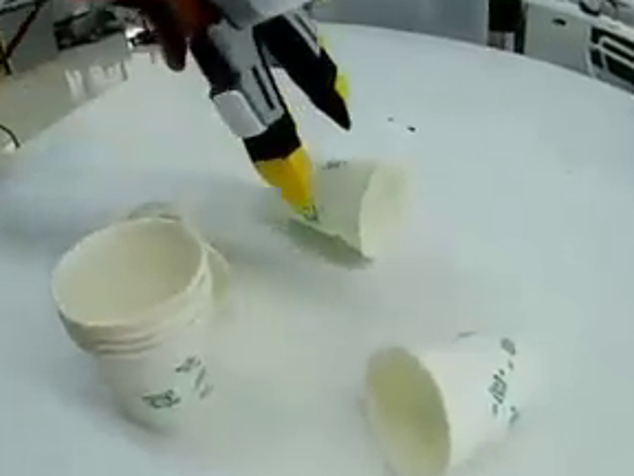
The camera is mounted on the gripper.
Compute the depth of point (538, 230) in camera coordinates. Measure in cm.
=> 40.1 cm or so.
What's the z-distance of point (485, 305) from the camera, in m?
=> It's 0.323 m away.
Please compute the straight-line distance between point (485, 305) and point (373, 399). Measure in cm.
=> Roughly 13.4 cm.
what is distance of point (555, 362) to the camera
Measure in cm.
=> Depth: 28.4 cm.
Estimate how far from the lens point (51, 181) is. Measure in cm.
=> About 46.5 cm from the camera.
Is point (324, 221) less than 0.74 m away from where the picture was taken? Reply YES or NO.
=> YES
